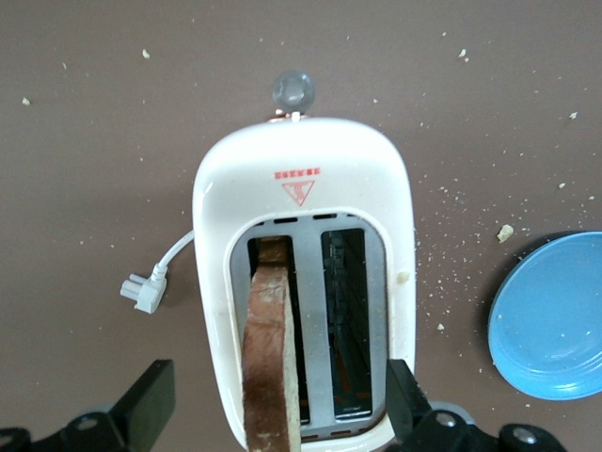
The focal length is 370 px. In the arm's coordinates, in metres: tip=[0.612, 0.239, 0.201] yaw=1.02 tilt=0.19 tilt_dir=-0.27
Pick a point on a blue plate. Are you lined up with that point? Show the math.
Blue plate: pixel (546, 311)
Going straight down, the gripper lands at: (281, 368)
Offset right in the picture ≈ 0.291 m
Offset up in the picture ≈ -0.096 m (measured in the arm's xy plane; from this camera angle, the point appears above the landing spot)
Picture right, in the arm's axes = (cos(yaw), sin(yaw)) = (cos(1.02), sin(1.02)) = (0.523, 0.852)
Picture up, in the arm's axes = (-sin(yaw), cos(yaw)) = (-0.852, 0.523)
Move = offset right × picture right + offset up × picture up = 0.291 × (0.523, 0.852) + (-0.096) × (-0.852, 0.523) = (0.234, 0.198) m
Target = tip + move = (0.612, 0.239) + (0.234, 0.198) = (0.846, 0.437) m
Distance to move = √(0.234² + 0.198²) = 0.307 m
Lined up (within 0.02 m)? 0.307 ≥ 0.02, so no
